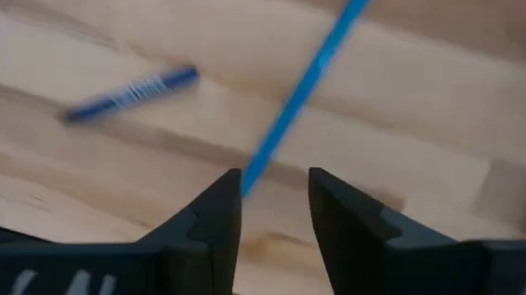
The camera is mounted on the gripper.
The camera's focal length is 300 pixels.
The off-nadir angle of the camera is 15°.
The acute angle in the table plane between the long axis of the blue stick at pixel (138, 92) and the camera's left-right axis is 20°.
